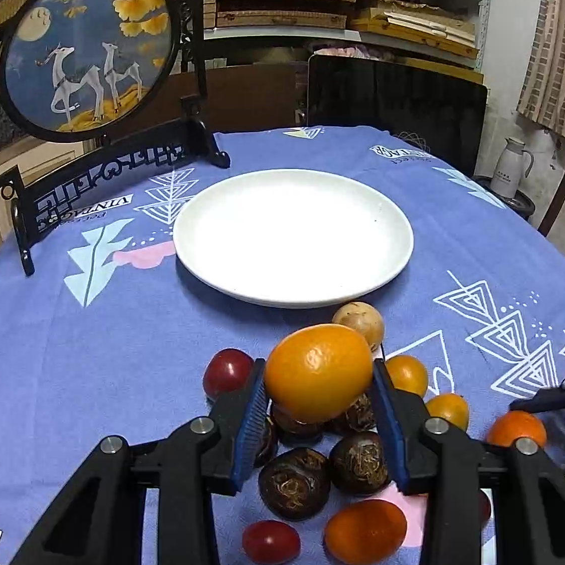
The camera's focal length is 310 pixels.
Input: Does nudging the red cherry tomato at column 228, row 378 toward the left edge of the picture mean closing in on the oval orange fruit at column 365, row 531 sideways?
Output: no
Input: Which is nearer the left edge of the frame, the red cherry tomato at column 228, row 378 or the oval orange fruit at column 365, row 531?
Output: the red cherry tomato
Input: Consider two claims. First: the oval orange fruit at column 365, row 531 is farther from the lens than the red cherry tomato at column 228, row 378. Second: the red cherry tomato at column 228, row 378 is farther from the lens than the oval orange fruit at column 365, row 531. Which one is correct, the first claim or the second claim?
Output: the second claim
